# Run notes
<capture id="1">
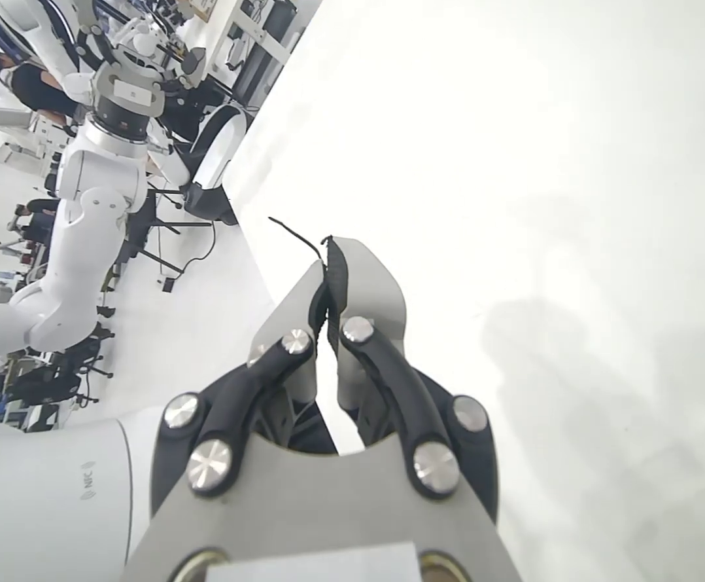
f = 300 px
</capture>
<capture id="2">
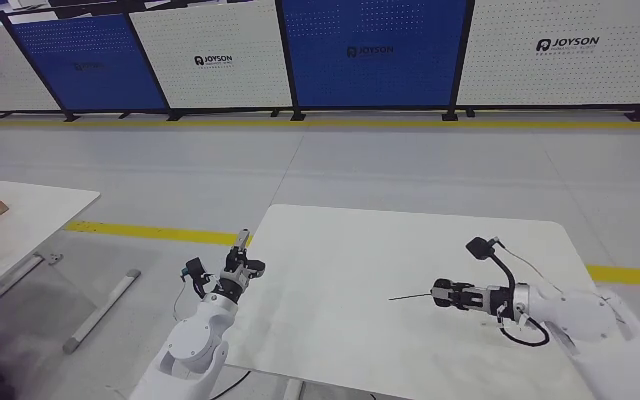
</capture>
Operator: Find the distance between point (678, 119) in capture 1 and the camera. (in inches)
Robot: 6.5 inches
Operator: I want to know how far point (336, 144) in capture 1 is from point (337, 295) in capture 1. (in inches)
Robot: 13.1 inches
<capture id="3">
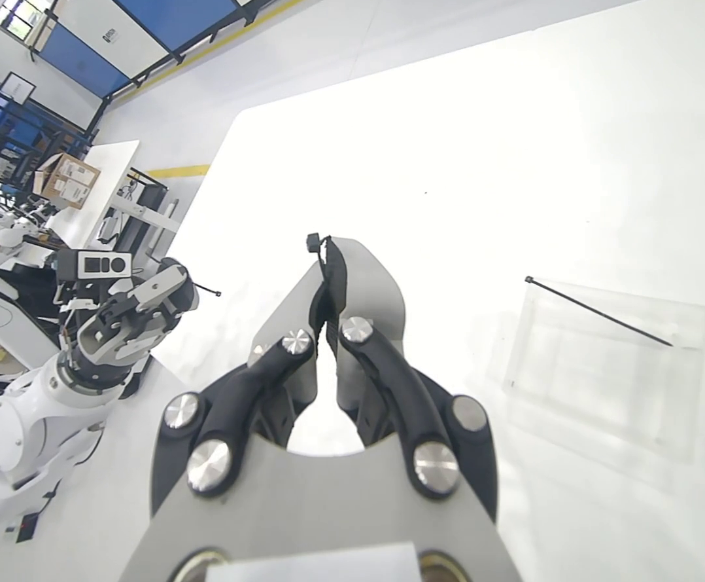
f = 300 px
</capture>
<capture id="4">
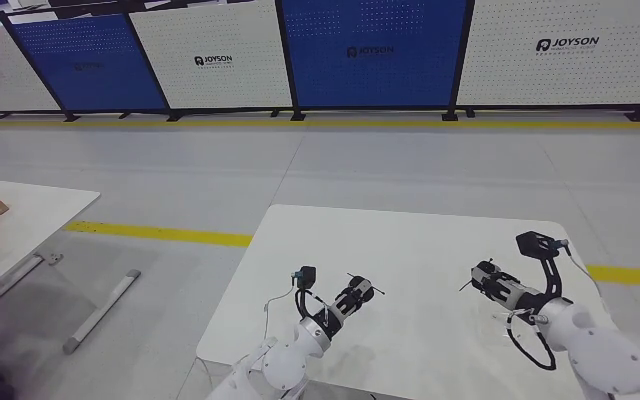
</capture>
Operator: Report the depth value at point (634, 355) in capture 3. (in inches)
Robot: 9.1 inches
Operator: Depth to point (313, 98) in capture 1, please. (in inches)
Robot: 16.6 inches
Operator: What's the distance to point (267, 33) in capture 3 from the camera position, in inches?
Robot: 81.8 inches
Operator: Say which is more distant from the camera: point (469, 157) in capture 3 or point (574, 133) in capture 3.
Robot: Point (469, 157) in capture 3
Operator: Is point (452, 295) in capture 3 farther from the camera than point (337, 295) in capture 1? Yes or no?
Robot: Yes
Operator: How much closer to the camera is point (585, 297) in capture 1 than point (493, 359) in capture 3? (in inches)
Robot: 3.5 inches
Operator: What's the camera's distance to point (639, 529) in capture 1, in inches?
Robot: 6.5 inches
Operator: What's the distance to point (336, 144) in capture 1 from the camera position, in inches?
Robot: 14.7 inches
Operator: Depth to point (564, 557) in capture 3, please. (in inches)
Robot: 8.9 inches
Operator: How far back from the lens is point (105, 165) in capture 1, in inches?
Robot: 16.1 inches
